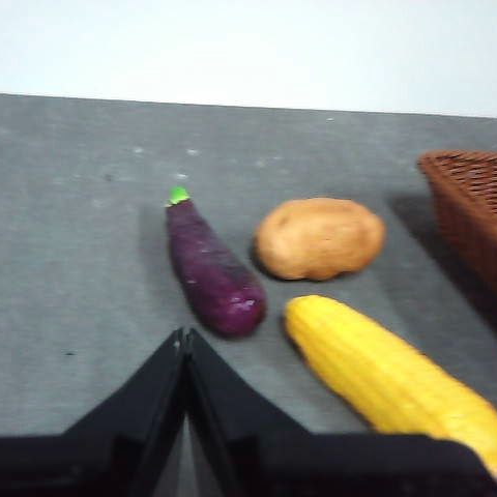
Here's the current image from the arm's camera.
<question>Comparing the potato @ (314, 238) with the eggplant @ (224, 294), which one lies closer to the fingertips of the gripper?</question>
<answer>the eggplant</answer>
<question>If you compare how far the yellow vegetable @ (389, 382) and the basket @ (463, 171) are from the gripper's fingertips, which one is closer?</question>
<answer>the yellow vegetable</answer>
